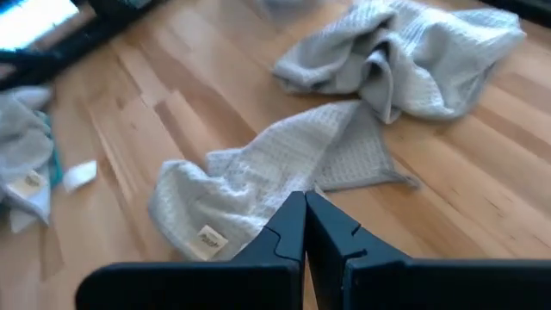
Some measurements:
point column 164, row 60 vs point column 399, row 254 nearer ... Point column 399, row 254
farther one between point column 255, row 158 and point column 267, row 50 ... Point column 267, row 50
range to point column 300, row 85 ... 33.9 centimeters
